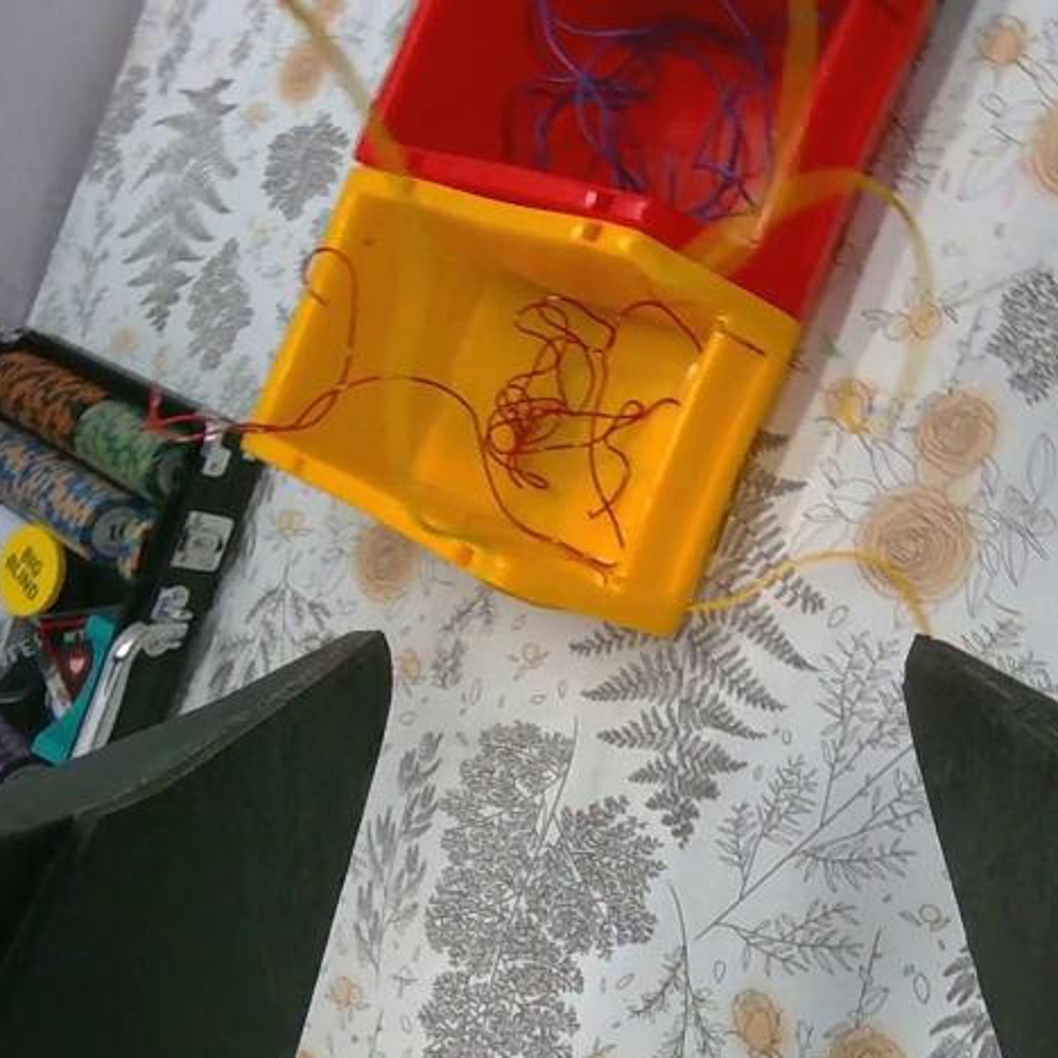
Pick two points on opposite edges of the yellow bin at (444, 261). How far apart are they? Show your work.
Physical size ~ 11.9 cm
Opposite edges: (449, 558), (590, 220)
Size in pixels = sqrt((590 - 449)**2 + (558 - 220)**2) = 366 px
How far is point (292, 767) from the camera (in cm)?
11.0
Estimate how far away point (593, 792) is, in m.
0.346
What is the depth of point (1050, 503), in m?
0.287
